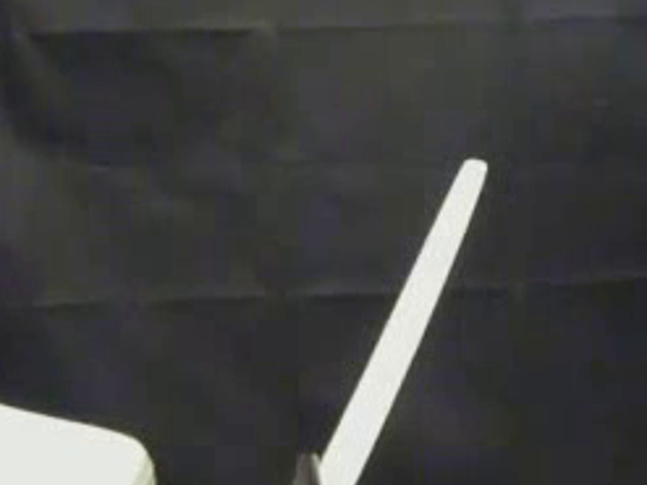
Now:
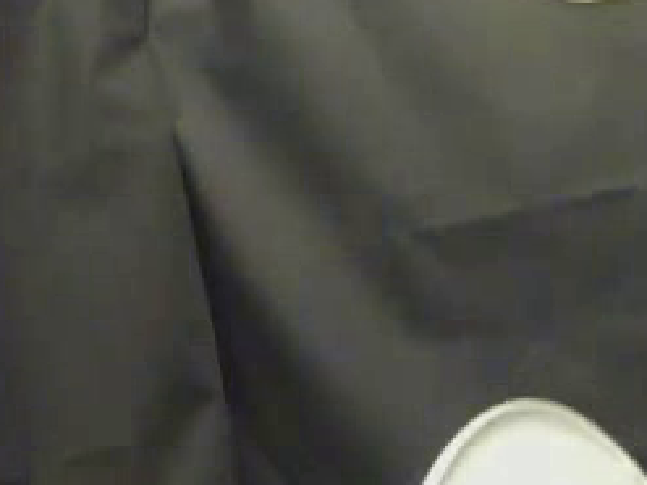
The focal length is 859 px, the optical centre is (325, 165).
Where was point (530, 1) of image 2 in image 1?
out of view
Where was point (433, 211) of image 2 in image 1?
[49, 25]
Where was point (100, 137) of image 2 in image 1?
out of view
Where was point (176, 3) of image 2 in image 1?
out of view
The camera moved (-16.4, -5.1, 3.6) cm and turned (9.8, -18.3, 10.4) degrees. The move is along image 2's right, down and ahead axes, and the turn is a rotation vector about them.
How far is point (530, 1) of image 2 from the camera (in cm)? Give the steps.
Same point in image 1: out of view, so can't triangulate
Estimated depth ≈ 113.6 cm
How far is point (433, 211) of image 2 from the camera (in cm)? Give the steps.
Same point in image 1: (49, 25)
Lens distortion: too large to triangulate
Estimated depth ≈ 113.9 cm
